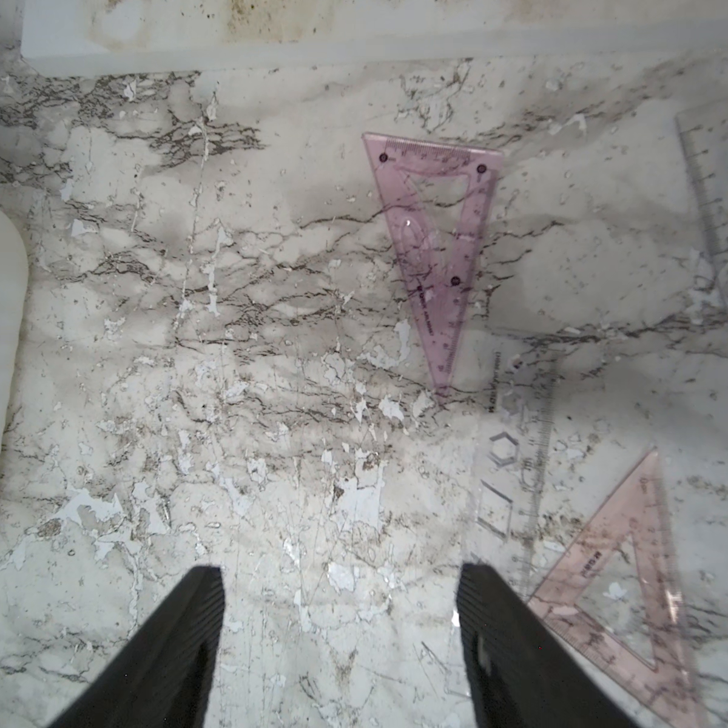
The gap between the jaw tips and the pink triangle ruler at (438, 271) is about 14.4 centimeters.
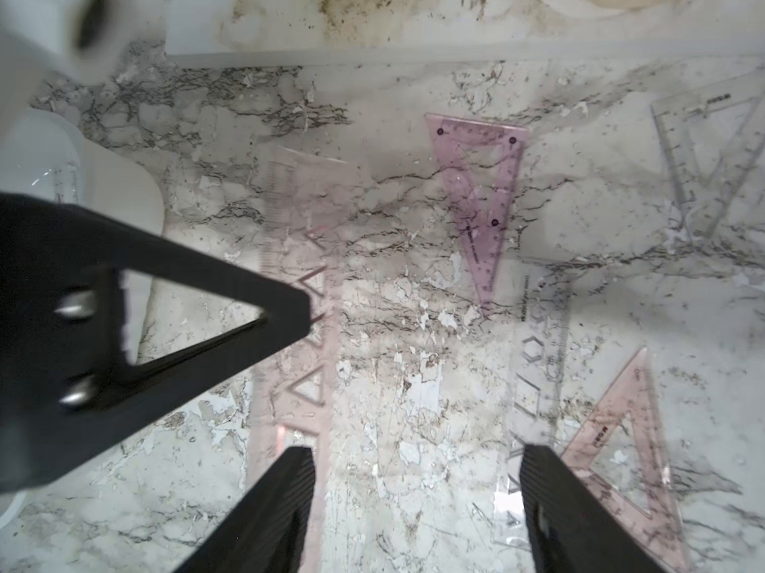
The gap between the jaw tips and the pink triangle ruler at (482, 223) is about 15.4 centimeters.
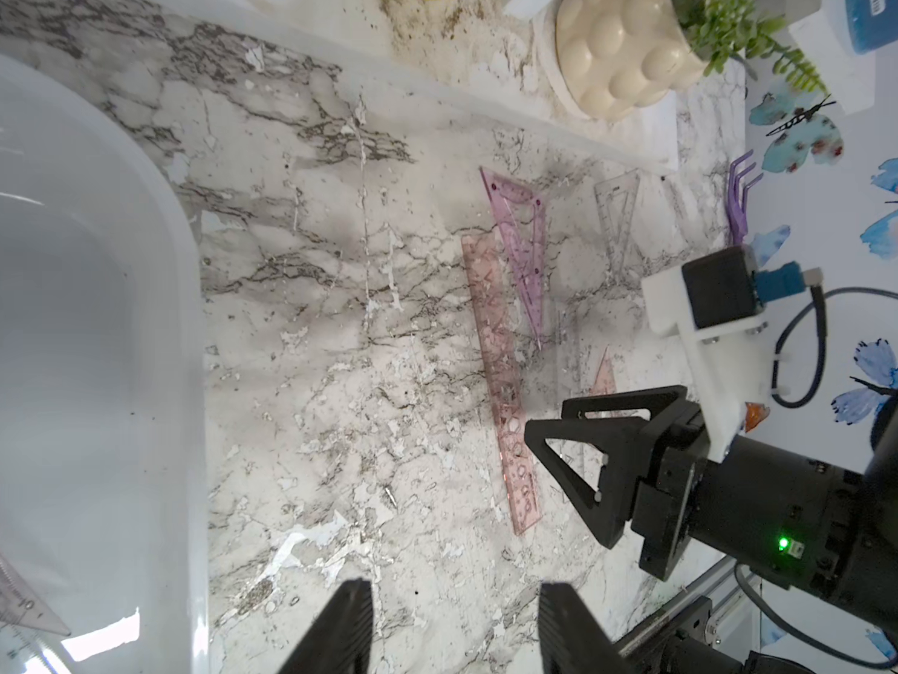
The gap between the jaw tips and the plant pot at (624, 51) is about 33.1 centimeters.
